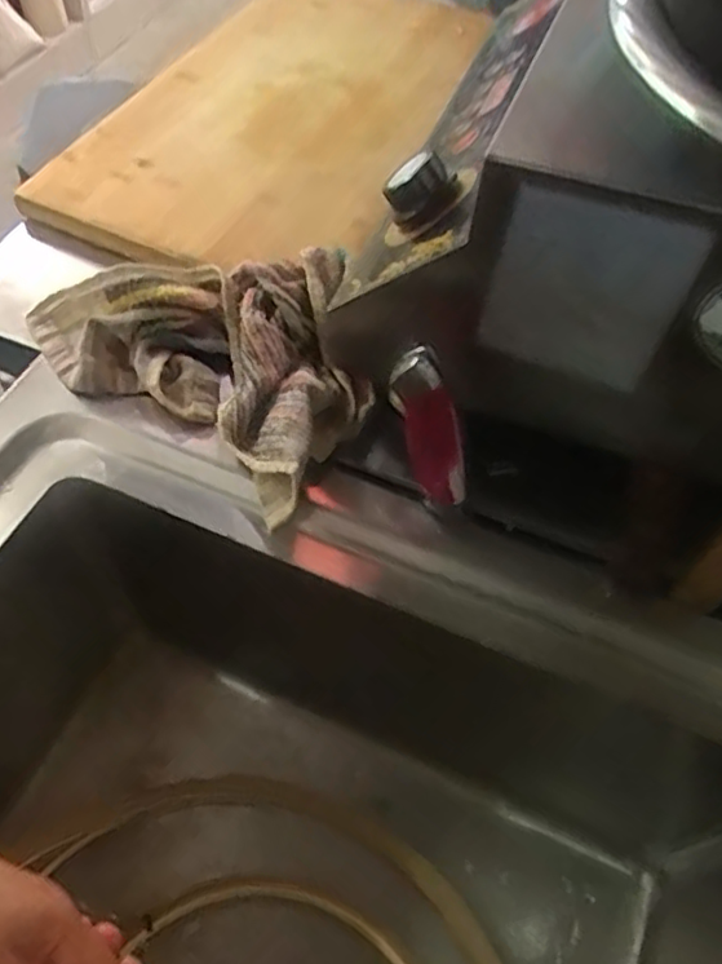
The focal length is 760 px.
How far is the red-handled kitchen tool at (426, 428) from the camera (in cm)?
42.3
